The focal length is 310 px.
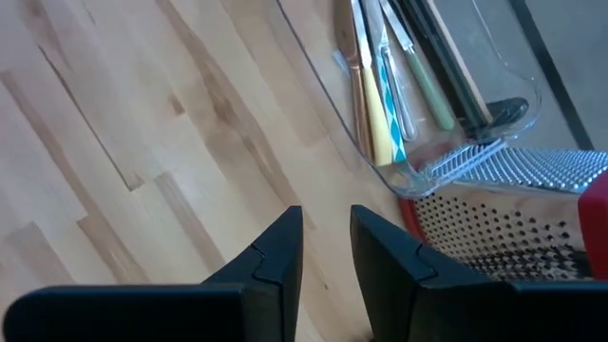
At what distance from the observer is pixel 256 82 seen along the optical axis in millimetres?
331

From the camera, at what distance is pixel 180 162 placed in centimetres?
31.7

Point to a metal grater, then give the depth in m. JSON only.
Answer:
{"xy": [513, 203], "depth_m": 0.214}

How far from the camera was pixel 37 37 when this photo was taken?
0.963ft

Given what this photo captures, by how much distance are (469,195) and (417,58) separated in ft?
0.600

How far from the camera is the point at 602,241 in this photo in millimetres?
166

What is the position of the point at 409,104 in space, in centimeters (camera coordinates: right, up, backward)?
(12.5, 7.5, -35.8)

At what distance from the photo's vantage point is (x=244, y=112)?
12.94 inches

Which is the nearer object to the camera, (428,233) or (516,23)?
(428,233)

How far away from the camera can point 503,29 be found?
1362 mm

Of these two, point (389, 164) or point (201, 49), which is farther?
point (389, 164)

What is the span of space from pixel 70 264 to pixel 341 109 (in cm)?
31.7

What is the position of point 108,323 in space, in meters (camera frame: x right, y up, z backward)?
(-0.022, -0.017, -0.034)

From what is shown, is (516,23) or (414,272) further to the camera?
(516,23)

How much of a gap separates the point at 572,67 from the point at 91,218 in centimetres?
192.4

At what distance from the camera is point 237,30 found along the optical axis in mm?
327

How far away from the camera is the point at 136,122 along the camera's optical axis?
309mm

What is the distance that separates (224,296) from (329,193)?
313mm
